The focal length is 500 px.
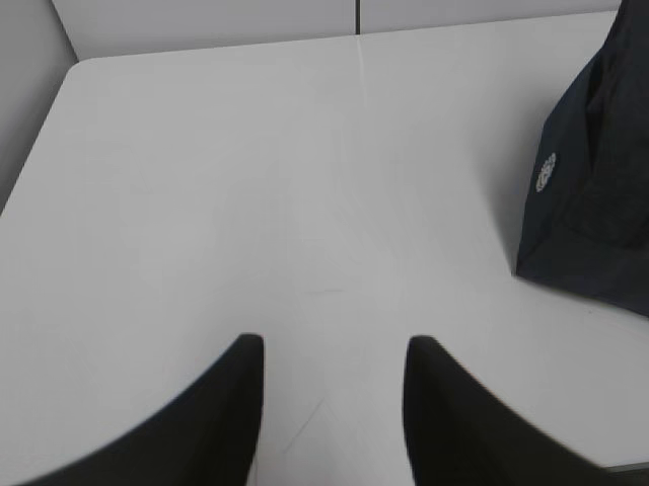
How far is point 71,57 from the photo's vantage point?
0.71 metres

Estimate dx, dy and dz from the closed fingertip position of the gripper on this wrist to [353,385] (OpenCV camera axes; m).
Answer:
(0.018, 0.077, 0.233)

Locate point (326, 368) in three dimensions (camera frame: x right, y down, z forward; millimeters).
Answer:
(1, 103, 363)

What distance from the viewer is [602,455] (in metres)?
0.31

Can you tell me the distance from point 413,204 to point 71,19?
0.54m

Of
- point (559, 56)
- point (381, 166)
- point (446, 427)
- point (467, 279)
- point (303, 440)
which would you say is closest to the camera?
point (446, 427)

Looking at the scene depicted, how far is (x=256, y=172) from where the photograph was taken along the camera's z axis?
51.1cm

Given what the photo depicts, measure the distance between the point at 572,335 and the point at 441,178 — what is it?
7.38 inches

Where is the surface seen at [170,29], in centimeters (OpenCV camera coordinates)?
(-21.2, -27.3, 69.5)

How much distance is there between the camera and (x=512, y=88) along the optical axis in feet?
1.91

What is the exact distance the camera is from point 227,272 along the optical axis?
1.398 feet

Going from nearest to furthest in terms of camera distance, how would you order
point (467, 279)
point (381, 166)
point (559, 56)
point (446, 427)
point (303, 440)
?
point (446, 427), point (303, 440), point (467, 279), point (381, 166), point (559, 56)

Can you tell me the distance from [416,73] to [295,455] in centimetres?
46.6

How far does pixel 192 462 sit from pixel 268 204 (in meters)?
0.42

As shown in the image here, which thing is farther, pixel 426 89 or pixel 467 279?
pixel 426 89

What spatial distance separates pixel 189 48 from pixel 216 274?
1.401 ft

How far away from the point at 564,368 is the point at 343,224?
8.25 inches

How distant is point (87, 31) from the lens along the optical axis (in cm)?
68.8

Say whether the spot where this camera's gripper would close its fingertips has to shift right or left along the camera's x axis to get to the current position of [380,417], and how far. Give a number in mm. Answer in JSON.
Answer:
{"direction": "right", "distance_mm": 35}

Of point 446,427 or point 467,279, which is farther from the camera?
point 467,279

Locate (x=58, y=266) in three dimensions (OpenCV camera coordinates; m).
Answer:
(-0.233, 0.035, 0.441)

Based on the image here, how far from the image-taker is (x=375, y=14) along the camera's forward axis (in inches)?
27.07

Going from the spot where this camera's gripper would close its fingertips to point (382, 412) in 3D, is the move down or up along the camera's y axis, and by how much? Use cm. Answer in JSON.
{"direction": "down", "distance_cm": 9.1}

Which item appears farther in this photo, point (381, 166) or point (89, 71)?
point (89, 71)

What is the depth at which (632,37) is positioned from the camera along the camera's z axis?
11.52 inches

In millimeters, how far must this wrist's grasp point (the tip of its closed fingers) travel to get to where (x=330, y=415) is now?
239

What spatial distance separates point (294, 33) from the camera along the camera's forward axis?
708 mm
